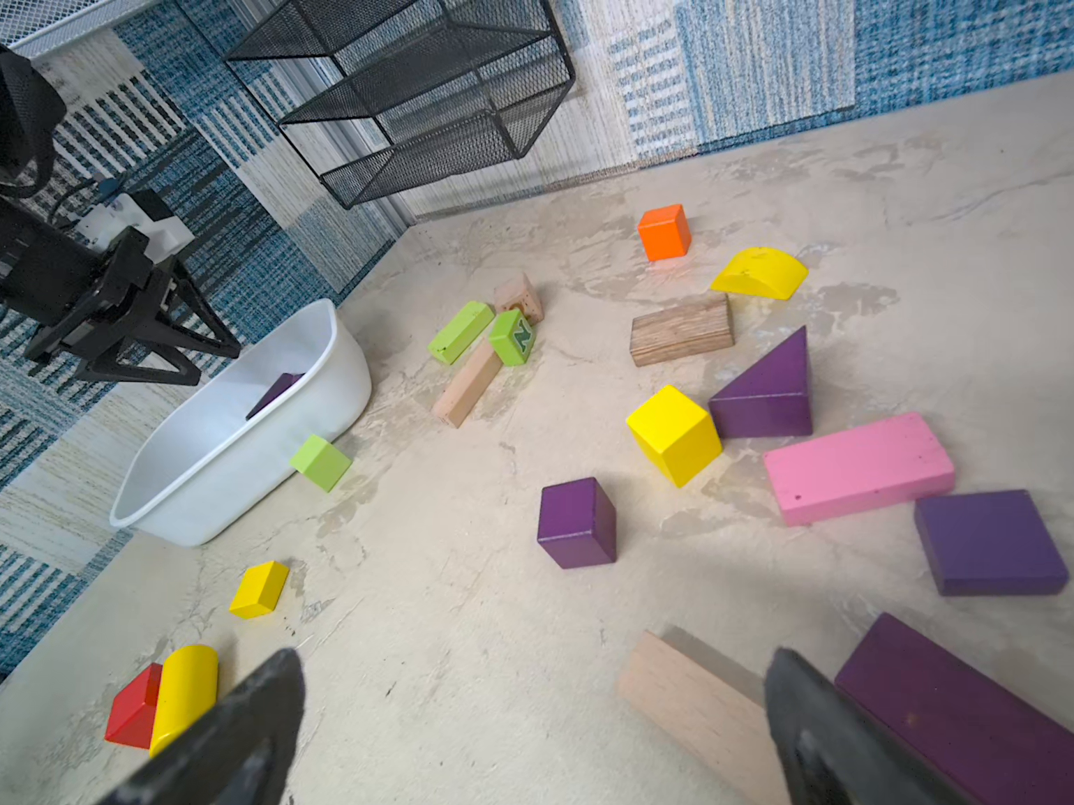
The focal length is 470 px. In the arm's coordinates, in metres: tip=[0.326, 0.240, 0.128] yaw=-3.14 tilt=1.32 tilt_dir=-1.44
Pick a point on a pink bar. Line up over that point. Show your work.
Pink bar: pixel (856, 468)
Where the gripper would land: (687, 800)
Error right in the image: about 0.095 m
Error up in the image: about 0.091 m
Image right, in the arm's axes = (cos(yaw), sin(yaw)) = (cos(-3.14), sin(-3.14)) = (-1.000, -0.002)
Image up, in the arm's axes = (-sin(yaw), cos(yaw)) = (0.002, -1.000)
Move = error right * image right + error up * image up = 0.095 * (-1.000, -0.002) + 0.091 * (0.002, -1.000) = (-0.095, -0.091) m
Goal = tip + move = (0.326, 0.240) + (-0.095, -0.091) = (0.231, 0.149) m
Distance to move = sqrt((-0.095)^2 + (-0.091)^2) = 0.132 m
Lined up already (within 0.02 m)? 0.132 >= 0.02, so no
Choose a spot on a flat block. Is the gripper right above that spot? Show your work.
Flat block: pixel (989, 540)
Where the gripper would land: (687, 800)
Error right in the image: about 0.118 m
Error up in the image: about 0.054 m
Image right, in the arm's axes = (cos(yaw), sin(yaw)) = (cos(-3.14), sin(-3.14)) = (-1.000, -0.002)
Image up, in the arm's axes = (-sin(yaw), cos(yaw)) = (0.002, -1.000)
Move = error right * image right + error up * image up = 0.118 * (-1.000, -0.002) + 0.054 * (0.002, -1.000) = (-0.118, -0.054) m
Goal = tip + move = (0.326, 0.240) + (-0.118, -0.054) = (0.208, 0.186) m
Distance to move = sqrt((-0.118)^2 + (-0.054)^2) = 0.130 m
Lined up (within 0.02 m)? 0.130 >= 0.02, so no
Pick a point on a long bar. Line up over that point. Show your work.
Long bar: pixel (984, 732)
Where the gripper would land: (687, 800)
Error right in the image: about 0.089 m
Error up in the image: about 0.006 m
Image right, in the arm's axes = (cos(yaw), sin(yaw)) = (cos(-3.14), sin(-3.14)) = (-1.000, -0.002)
Image up, in the arm's axes = (-sin(yaw), cos(yaw)) = (0.002, -1.000)
Move = error right * image right + error up * image up = 0.089 * (-1.000, -0.002) + 0.006 * (0.002, -1.000) = (-0.089, -0.006) m
Goal = tip + move = (0.326, 0.240) + (-0.089, -0.006) = (0.237, 0.234) m
Distance to move = sqrt((-0.089)^2 + (-0.006)^2) = 0.089 m
Lined up already (within 0.02 m)? 0.089 >= 0.02, so no
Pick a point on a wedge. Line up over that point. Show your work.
Wedge: pixel (764, 396)
Where the gripper would land: (687, 800)
Error right in the image: about 0.073 m
Error up in the image: about 0.127 m
Image right, in the arm's axes = (cos(yaw), sin(yaw)) = (cos(-3.14), sin(-3.14)) = (-1.000, -0.002)
Image up, in the arm's axes = (-sin(yaw), cos(yaw)) = (0.002, -1.000)
Move = error right * image right + error up * image up = 0.073 * (-1.000, -0.002) + 0.127 * (0.002, -1.000) = (-0.073, -0.127) m
Goal = tip + move = (0.326, 0.240) + (-0.073, -0.127) = (0.253, 0.113) m
Distance to move = sqrt((-0.073)^2 + (-0.127)^2) = 0.146 m
Lined up already (within 0.02 m)? 0.146 >= 0.02, so no
